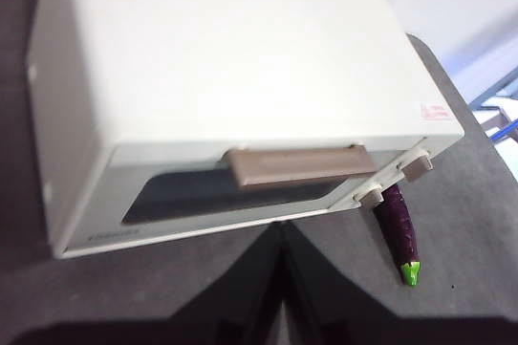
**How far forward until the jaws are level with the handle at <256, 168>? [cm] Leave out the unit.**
16.3

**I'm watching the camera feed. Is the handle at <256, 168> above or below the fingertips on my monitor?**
above

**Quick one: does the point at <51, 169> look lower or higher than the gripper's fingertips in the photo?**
higher

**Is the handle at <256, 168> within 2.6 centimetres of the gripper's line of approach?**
no

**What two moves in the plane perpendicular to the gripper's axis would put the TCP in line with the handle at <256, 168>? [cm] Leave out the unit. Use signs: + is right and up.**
[-1.8, -4.4]

